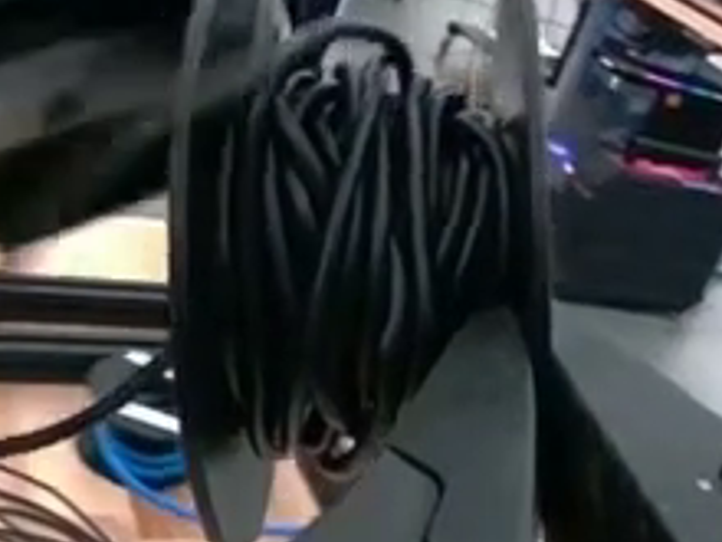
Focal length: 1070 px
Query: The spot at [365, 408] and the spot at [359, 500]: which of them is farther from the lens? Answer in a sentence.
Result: My answer is the spot at [365, 408].
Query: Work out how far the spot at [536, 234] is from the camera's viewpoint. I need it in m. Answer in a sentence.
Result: I'd estimate 0.101 m.
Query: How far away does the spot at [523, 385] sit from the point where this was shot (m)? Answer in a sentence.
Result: Its depth is about 0.083 m.
